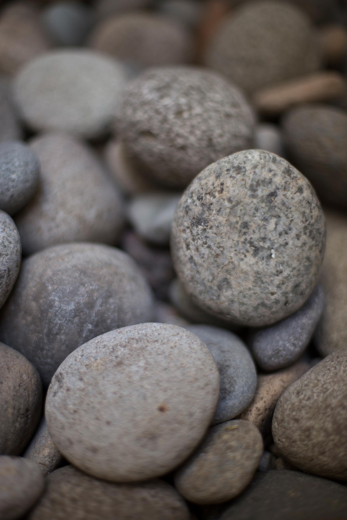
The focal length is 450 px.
distance from the white speckled rock at (132, 401) to the smooth stone at (249, 238)? Approx. 0.079 meters
I'm curious how wide the white speckled rock at (132, 401) is. Approx. 0.065 meters
Not the length, the width: how wide is the smooth stone at (249, 238)? Approx. 0.064 meters
